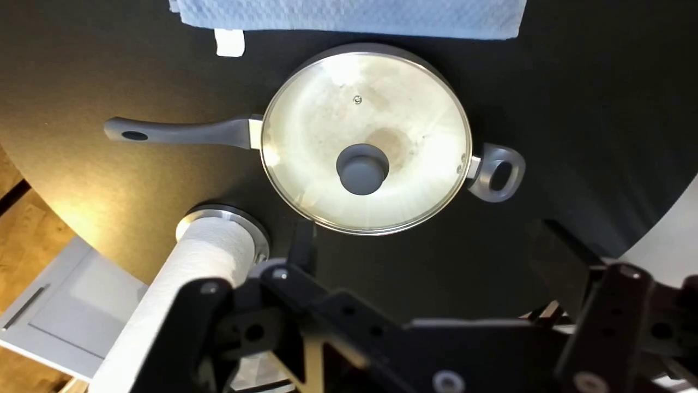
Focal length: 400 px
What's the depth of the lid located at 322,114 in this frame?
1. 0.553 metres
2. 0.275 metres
1
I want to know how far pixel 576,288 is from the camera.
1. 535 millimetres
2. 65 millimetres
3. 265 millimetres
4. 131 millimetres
4
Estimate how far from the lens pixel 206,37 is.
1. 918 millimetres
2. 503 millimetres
2
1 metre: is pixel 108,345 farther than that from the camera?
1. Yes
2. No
1
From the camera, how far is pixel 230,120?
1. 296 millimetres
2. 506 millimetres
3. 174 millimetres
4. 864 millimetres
2
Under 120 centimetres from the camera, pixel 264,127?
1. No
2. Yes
2
